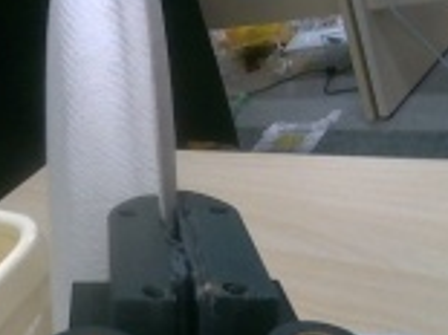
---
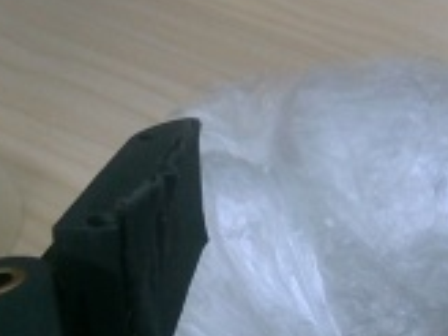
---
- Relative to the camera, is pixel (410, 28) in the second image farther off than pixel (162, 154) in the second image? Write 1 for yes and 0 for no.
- 1
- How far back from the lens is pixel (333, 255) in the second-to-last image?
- about 0.43 m
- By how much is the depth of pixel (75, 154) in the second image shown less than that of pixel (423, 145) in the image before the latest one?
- 1.46 m
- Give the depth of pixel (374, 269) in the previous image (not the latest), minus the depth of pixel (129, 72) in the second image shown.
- 0.16 m
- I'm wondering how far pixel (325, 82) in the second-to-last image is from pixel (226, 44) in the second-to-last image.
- about 0.52 m
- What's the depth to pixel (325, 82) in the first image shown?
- about 2.20 m
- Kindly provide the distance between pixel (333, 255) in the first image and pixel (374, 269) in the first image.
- about 0.03 m
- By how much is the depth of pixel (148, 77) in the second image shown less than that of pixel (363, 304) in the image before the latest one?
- 0.14 m
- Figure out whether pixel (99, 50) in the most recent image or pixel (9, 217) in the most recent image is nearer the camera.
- pixel (9, 217) in the most recent image
